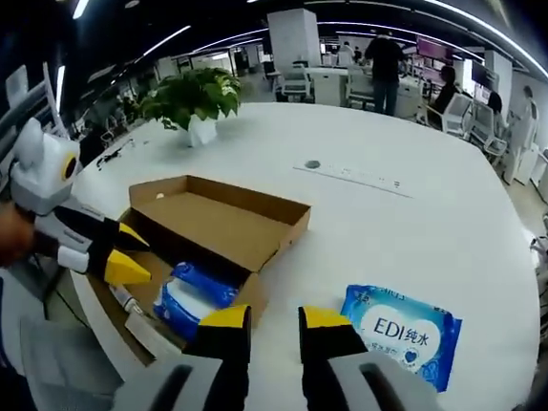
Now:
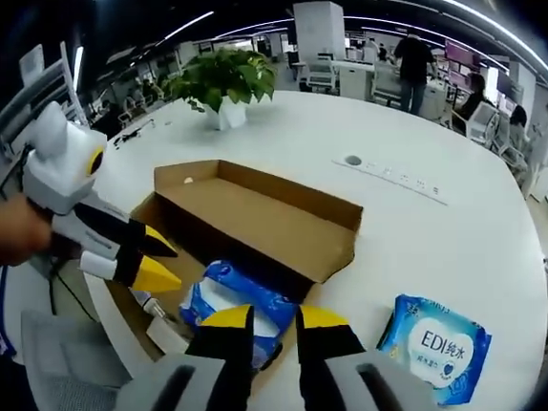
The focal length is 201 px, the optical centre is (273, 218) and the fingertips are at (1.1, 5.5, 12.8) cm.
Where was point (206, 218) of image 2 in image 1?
[173, 227]
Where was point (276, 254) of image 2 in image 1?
[225, 252]
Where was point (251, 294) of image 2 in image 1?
[208, 289]
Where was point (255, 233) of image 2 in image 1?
[212, 237]
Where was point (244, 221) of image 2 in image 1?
[203, 227]
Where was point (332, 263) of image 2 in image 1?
[272, 255]
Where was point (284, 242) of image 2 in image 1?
[232, 241]
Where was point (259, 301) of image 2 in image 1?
[215, 295]
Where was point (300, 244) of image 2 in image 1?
[246, 242]
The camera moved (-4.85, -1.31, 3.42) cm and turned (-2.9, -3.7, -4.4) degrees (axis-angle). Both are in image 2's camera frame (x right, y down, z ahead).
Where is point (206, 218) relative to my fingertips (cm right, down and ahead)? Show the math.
Same point in image 1: (173, 227)
Lens distortion: too large to triangulate
Depth ≈ 23.9 cm
Right of the camera ≈ -8.3 cm
Down from the camera ≈ 0.0 cm
From the fingertips = (right, down, depth) - fingertips = (-8.3, 0.0, 23.9) - (1.1, 5.5, 12.8) = (-9.4, -5.5, 11.1) cm
Would closing now pinch that exact spot? no
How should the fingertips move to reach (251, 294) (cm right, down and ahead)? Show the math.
Same point in image 1: (208, 289)
Lens distortion: too large to triangulate
Depth ≈ 20.2 cm
Right of the camera ≈ -2.3 cm
Down from the camera ≈ 8.1 cm
From the fingertips = (right, down, depth) - fingertips = (-2.3, 8.1, 20.2) - (1.1, 5.5, 12.8) = (-3.4, 2.6, 7.4) cm
Would closing now pinch that exact spot? no
